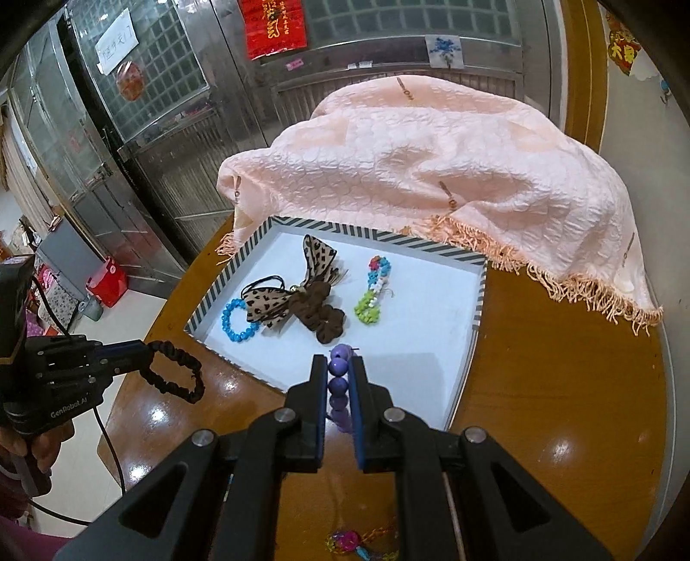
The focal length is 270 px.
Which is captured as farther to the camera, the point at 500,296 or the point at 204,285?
the point at 204,285

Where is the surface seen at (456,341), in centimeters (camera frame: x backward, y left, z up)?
(-26.1, -13.3, -5.0)

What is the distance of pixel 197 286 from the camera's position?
0.421 meters

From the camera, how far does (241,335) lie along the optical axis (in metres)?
0.322

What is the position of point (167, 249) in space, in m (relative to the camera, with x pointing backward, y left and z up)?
(-1.267, 0.934, 0.258)

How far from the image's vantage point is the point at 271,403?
0.270 metres

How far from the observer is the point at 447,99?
1.225ft

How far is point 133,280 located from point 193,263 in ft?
7.691

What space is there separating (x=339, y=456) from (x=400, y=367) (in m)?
0.109

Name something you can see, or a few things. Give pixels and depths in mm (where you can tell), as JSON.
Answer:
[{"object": "purple bead bracelet", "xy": [339, 380]}, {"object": "striped-rim tray", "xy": [479, 298], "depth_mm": 256}, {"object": "brown scrunchie", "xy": [324, 313], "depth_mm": 298}, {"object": "pink fringed cloth", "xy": [431, 164], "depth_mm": 338}, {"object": "leopard bow", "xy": [280, 298], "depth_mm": 309}, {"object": "blue bead bracelet", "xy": [235, 320]}]

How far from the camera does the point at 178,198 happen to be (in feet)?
3.386

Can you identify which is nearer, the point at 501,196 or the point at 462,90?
the point at 501,196

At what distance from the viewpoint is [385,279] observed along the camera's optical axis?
0.326 metres

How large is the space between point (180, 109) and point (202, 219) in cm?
57.1

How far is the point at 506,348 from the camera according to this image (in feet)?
0.795

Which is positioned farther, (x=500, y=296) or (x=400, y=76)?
(x=400, y=76)

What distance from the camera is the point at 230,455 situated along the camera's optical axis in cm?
6.4

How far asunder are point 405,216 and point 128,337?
217.7 cm
